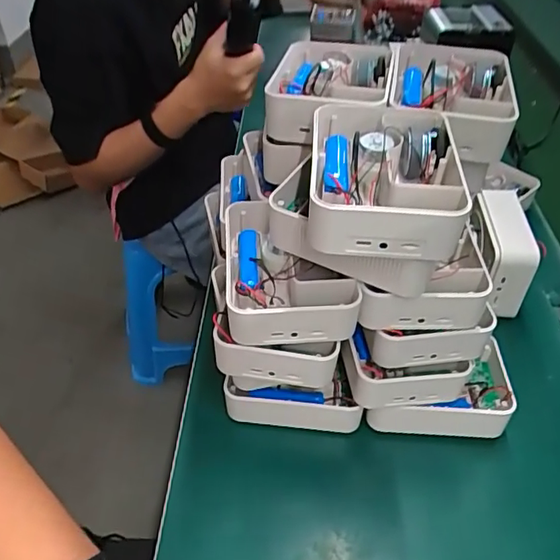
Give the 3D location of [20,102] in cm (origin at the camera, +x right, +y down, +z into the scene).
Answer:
(-100.3, -68.5, 203.0)

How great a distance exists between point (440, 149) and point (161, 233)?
2.415ft

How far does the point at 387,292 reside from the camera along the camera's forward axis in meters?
0.38

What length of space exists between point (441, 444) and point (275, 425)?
15.4 centimetres

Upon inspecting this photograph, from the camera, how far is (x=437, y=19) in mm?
937

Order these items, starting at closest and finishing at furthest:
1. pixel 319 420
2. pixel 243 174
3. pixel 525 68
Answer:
1. pixel 319 420
2. pixel 243 174
3. pixel 525 68

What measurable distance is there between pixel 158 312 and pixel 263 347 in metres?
0.89

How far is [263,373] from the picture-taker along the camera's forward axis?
0.42 metres

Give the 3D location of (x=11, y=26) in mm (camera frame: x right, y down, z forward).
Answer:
(-939, -888, 1834)

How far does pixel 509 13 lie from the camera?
33.44 inches

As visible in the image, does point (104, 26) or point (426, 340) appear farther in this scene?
point (104, 26)

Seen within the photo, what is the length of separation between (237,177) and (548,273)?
39.0 cm

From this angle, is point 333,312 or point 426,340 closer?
point 333,312

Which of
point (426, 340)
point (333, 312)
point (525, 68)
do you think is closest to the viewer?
point (333, 312)

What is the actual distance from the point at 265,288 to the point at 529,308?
355mm

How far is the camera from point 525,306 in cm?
59.5

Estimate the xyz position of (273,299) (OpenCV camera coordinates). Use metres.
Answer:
(-0.005, 0.015, 0.394)

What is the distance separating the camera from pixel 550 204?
757mm

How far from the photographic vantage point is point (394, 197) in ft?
1.14

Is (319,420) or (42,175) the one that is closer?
(319,420)

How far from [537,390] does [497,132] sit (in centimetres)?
26.4

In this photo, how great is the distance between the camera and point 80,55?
887mm

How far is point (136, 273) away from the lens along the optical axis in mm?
1168
